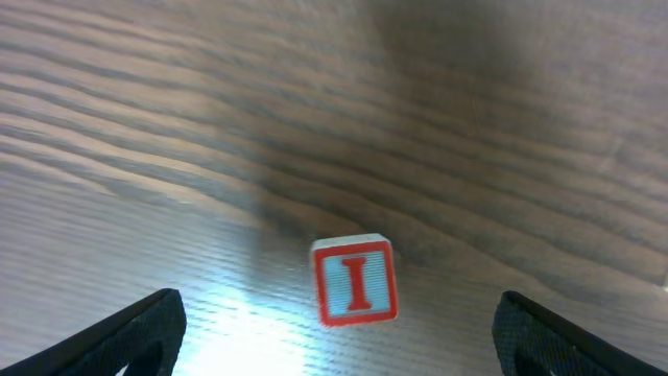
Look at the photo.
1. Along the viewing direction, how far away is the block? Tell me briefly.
I'd estimate 125 millimeters.
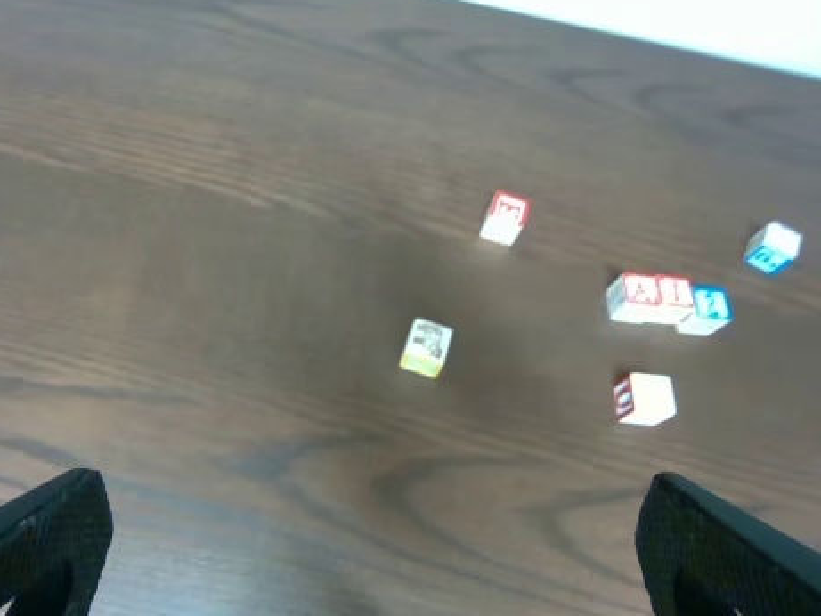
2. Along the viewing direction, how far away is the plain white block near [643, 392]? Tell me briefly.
I'd estimate 434 millimeters.
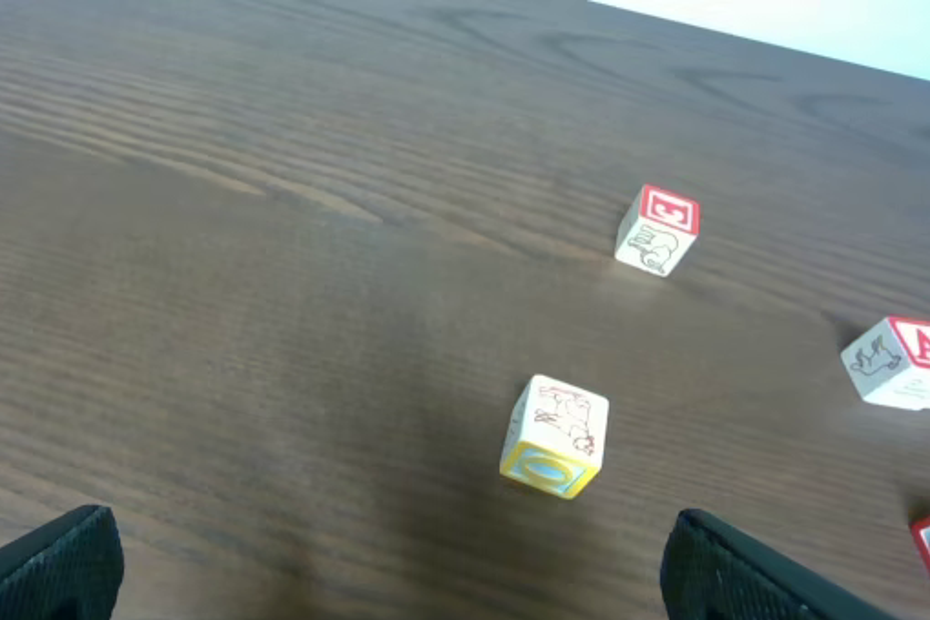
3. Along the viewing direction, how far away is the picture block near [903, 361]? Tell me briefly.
I'd estimate 264 millimeters.
